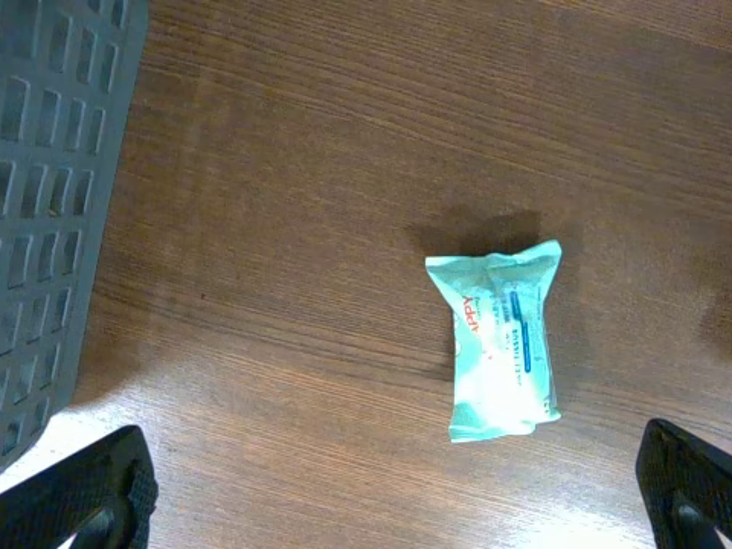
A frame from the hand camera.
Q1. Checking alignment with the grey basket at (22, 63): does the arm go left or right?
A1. left

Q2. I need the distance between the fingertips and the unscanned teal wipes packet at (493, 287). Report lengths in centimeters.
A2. around 22.5 centimetres

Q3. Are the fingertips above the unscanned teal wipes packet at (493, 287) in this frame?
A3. no

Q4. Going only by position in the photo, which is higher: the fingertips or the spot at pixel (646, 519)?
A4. the fingertips

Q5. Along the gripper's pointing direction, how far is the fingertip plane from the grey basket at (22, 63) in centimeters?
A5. around 16.9 centimetres

